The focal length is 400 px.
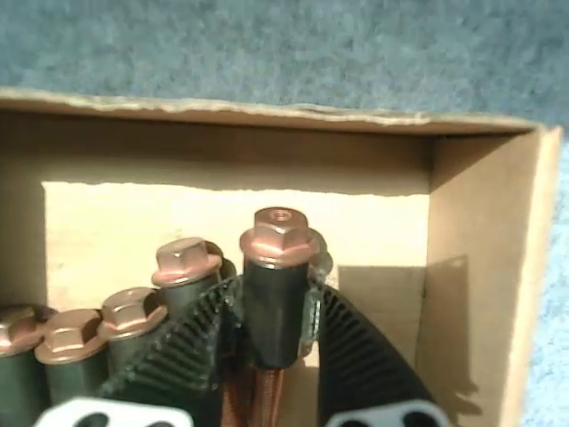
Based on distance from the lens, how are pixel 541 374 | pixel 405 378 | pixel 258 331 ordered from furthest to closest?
1. pixel 541 374
2. pixel 258 331
3. pixel 405 378

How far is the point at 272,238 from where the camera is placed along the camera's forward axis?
10.5 centimetres

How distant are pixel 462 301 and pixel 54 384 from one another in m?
0.125

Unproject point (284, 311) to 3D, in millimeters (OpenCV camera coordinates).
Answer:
(-3, 27, 109)

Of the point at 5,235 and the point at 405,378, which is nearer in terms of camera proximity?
the point at 405,378

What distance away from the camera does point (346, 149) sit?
0.135 meters

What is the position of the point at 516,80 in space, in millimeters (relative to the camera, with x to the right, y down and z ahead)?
(76, -46, 138)

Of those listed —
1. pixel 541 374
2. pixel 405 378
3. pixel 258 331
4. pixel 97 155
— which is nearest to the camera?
pixel 405 378

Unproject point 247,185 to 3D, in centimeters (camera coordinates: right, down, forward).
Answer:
(-1.6, -0.9, 13.6)

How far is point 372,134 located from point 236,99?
1.84 inches

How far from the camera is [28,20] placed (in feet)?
0.417

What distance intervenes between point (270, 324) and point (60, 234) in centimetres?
8.0

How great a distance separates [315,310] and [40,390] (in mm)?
91

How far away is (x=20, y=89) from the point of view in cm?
12.9

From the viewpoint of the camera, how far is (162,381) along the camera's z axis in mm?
83

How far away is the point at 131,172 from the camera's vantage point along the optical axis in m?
0.133

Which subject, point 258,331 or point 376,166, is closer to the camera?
point 258,331

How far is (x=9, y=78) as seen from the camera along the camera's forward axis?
0.129 m

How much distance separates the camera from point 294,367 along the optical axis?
0.146 meters

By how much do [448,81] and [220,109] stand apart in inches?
3.47

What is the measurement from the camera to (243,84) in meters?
0.133

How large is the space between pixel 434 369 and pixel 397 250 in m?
0.040

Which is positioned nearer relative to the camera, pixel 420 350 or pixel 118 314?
pixel 118 314
